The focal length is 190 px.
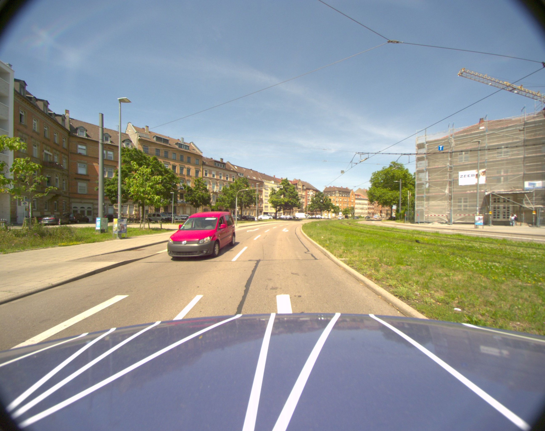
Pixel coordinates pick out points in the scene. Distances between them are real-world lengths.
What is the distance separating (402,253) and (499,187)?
31.2 meters

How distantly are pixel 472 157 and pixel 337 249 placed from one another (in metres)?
32.4

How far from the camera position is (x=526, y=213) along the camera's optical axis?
78.1ft

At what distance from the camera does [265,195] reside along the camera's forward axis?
255 ft

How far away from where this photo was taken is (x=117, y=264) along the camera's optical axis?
675 cm

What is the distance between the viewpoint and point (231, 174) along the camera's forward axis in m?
63.9

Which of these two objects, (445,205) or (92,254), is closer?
(92,254)

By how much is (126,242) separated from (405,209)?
4588 cm

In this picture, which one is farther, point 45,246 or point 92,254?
point 45,246

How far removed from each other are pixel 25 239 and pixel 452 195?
4197 cm

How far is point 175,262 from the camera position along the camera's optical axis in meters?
7.27

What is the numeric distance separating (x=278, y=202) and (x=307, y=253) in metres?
47.4

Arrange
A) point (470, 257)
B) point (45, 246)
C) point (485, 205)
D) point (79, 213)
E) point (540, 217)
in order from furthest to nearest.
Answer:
point (79, 213)
point (485, 205)
point (540, 217)
point (45, 246)
point (470, 257)

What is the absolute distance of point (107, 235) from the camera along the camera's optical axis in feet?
46.7

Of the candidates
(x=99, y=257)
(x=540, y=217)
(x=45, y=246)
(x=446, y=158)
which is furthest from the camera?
(x=446, y=158)

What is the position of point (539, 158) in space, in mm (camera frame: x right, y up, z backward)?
(32265, 7107, -23217)

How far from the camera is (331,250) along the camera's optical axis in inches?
329

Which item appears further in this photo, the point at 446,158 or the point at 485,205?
the point at 446,158

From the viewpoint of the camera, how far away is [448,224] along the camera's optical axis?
26.4 m

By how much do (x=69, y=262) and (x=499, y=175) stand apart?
40434 mm

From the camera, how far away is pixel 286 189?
190 feet

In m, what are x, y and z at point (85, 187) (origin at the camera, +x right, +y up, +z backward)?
(-35.76, 5.75, -36.41)

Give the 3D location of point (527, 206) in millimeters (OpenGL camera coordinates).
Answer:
(30085, 1276, -22699)
